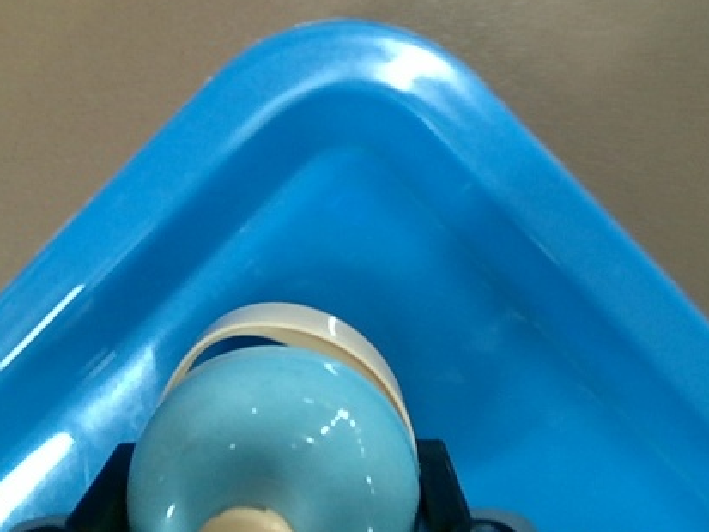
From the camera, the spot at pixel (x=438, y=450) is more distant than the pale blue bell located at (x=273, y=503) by 36 mm.
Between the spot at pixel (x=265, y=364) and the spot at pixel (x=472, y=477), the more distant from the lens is the spot at pixel (x=472, y=477).
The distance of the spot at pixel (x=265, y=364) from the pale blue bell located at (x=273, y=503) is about 24 mm.
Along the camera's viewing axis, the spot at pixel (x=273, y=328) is 142 mm out.
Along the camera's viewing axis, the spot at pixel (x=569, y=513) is 170 mm out.
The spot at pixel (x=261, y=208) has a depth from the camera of 160 mm.
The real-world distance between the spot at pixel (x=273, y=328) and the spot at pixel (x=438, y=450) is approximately 45 mm.
